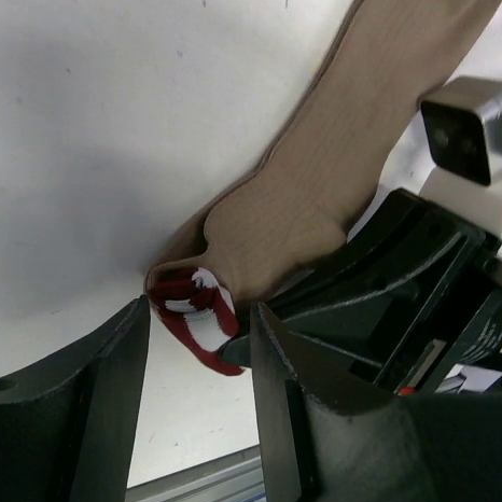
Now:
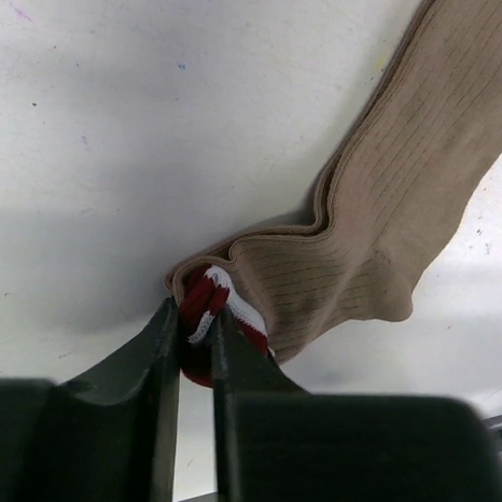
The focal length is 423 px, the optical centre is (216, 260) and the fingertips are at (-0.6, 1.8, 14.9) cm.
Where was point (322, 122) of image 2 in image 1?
[273, 110]
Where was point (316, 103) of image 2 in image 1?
[270, 95]
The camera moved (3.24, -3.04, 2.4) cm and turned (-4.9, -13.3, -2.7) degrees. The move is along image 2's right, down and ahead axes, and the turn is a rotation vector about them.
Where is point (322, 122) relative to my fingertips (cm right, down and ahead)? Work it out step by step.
In image 1: (273, 110)
Lens distortion: small
Without the rotation = (273, 110) rotated by (4.9, 13.3, 2.7) degrees = (391, 62)
Disparity in x = 391 − 322 = 69 px
Pixels from centre = 391 − 216 = 175 px
Depth = (focal length × move right − pixels from centre × move ahead) ÷ disparity = (423 × 3.24 − 175 × 2.4) ÷ 69 = (1370.52 − 420) ÷ 69 = 950.52 ÷ 69 = 13.8 cm
Right of the camera = (x − centre x) × depth ÷ focal length = (322 − 216) × 13.8 ÷ 423 = 3.5 cm
Down from the camera = (y − centre y) × depth ÷ focal length = (122 − 260) × 13.8 ÷ 423 = -4.5 cm
Offset = (right, down, depth) − fingertips = (3.5, -4.5, 13.8) − (-0.6, 1.8, 14.9) = (4.1, -6.3, -1.1) cm
Would closing now pinch that exact spot? no
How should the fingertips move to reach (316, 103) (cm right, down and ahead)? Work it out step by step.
In image 1: (270, 95)
Lens distortion: small
Without the rotation = (270, 95) rotated by (4.9, 13.3, 2.7) degrees = (389, 45)
Disparity in x = 389 − 316 = 73 px
Pixels from centre = 389 − 216 = 173 px
Depth = (focal length × move right − pixels from centre × move ahead) ÷ disparity = (423 × 3.24 − 173 × 2.4) ÷ 73 = (1370.52 − 415.2) ÷ 73 = 955.32 ÷ 73 = 13.1 cm
Right of the camera = (x − centre x) × depth ÷ focal length = (316 − 216) × 13.1 ÷ 423 = 3.1 cm
Down from the camera = (y − centre y) × depth ÷ focal length = (103 − 260) × 13.1 ÷ 423 = -4.9 cm
Offset = (right, down, depth) − fingertips = (3.1, -4.9, 13.1) − (-0.6, 1.8, 14.9) = (3.7, -6.7, -1.8) cm
Would closing now pinch that exact spot? no
